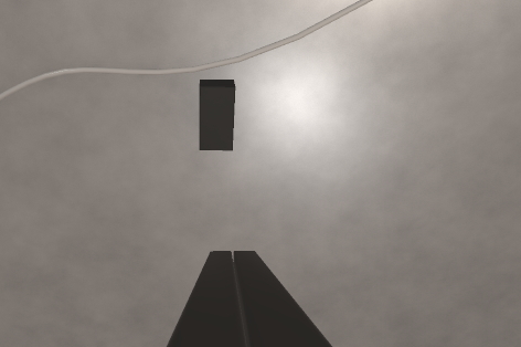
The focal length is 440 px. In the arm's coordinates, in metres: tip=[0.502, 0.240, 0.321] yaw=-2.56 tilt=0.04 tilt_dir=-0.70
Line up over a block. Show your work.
Block: pixel (216, 114)
Spot straight below the gripper: (211, 32)
Gap right in the image ≈ 0.006 m
Gap up in the image ≈ -0.067 m
Image right, in the arm's axes = (cos(yaw), sin(yaw)) = (cos(-2.56), sin(-2.56)) = (-0.836, -0.549)
Image up, in the arm's axes = (-sin(yaw), cos(yaw)) = (0.549, -0.836)
Move = gap right × image right + gap up × image up = 0.006 × (-0.836, -0.549) + (-0.067) × (0.549, -0.836) = (-0.042, 0.053) m
Goal = tip + move = (0.502, 0.240) + (-0.042, 0.053) = (0.460, 0.293) m
Length of the move = √((-0.042)² + 0.053²) = 0.068 m
Lined up already (within 0.02 m)? 0.068 ≥ 0.02, so no
